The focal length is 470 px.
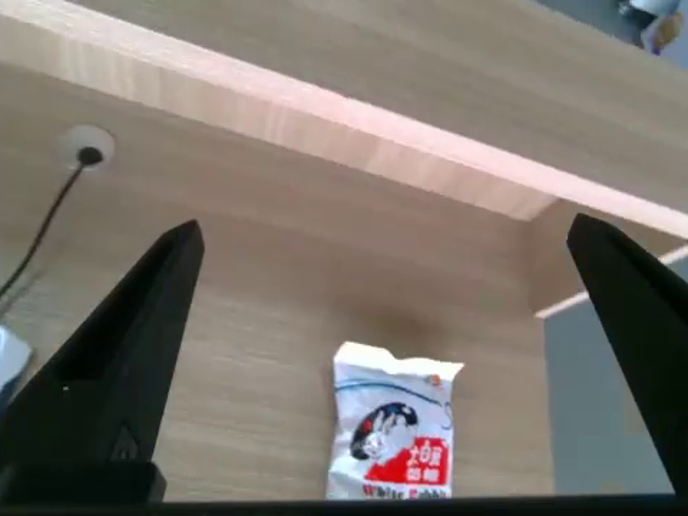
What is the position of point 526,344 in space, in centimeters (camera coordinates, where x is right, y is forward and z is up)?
(24.5, 62.5, -11.6)

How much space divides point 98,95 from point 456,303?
0.51 metres

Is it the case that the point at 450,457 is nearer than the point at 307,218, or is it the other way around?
the point at 450,457

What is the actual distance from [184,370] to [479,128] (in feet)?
1.16

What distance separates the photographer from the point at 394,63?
1.126 ft

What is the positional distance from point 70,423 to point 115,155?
53.0 cm

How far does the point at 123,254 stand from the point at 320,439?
0.28 meters

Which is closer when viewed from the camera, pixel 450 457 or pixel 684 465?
pixel 684 465

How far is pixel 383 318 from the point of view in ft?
1.85

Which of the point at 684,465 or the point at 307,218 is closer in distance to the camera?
the point at 684,465

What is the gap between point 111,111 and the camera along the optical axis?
55.1 cm

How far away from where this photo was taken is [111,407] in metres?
0.07

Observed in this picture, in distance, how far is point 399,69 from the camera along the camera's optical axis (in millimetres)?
343

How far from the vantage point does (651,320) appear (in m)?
0.09

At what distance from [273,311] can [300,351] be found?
5.3 centimetres

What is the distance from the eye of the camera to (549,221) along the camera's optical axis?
66.4 centimetres

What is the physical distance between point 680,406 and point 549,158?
322 mm

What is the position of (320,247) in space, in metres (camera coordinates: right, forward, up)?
(-0.028, 0.575, 0.013)

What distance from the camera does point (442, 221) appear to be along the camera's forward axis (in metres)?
0.66

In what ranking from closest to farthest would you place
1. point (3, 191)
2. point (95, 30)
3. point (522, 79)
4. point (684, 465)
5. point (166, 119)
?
point (684, 465), point (95, 30), point (522, 79), point (3, 191), point (166, 119)

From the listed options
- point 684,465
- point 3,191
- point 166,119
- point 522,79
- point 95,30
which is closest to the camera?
point 684,465

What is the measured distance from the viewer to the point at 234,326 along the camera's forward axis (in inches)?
19.74

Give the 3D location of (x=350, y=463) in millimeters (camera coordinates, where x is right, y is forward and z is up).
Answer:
(7, 455, -199)
